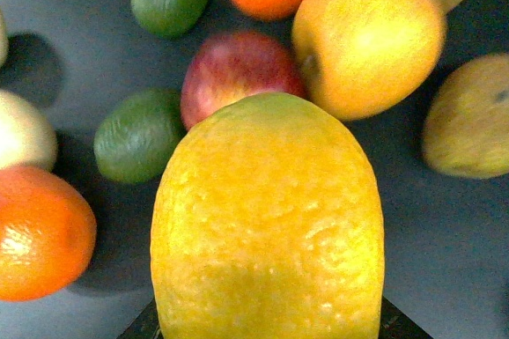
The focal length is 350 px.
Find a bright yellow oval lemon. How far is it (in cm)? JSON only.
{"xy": [269, 256], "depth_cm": 6.4}
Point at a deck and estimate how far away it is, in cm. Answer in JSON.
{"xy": [453, 267], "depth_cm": 21.7}
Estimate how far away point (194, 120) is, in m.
0.21
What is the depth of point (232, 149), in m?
0.07
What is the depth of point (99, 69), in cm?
32.4
